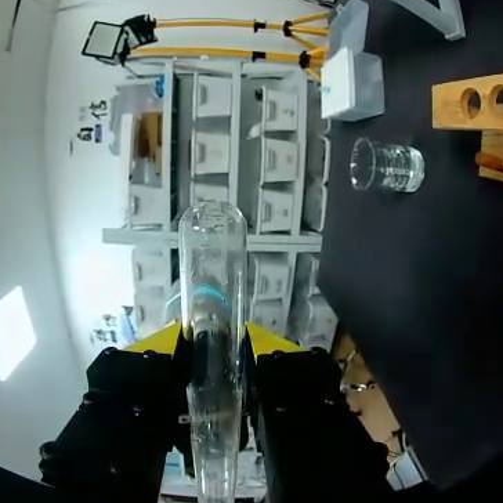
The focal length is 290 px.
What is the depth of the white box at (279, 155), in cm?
178.2
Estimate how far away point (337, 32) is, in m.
0.46
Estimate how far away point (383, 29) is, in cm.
33.2
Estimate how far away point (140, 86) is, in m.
2.13
